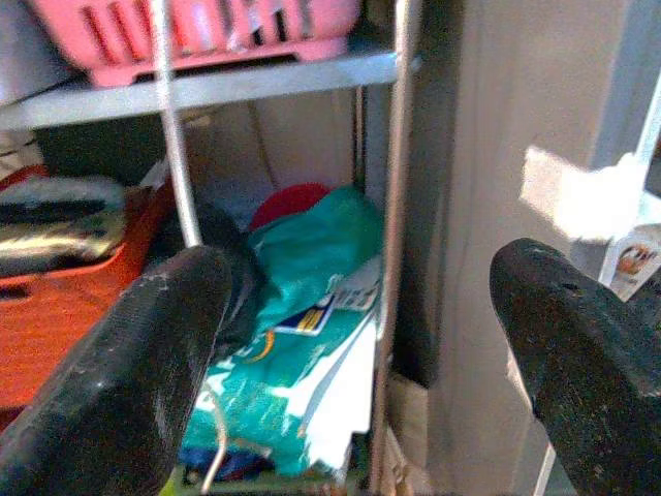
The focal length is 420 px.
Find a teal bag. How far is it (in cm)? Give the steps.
Pixel: (308, 250)
Opposite edges: (253, 448), (336, 190)
Apparent span = √((336 − 253)² + (448 − 190)²) = 271 px
Real span ≈ 37.4 cm
Depth = focal length × real span / apparent span = 420 × 37.4 / 271 = 58.0 cm
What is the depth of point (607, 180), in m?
0.204
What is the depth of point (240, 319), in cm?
47.4
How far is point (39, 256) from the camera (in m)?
0.389
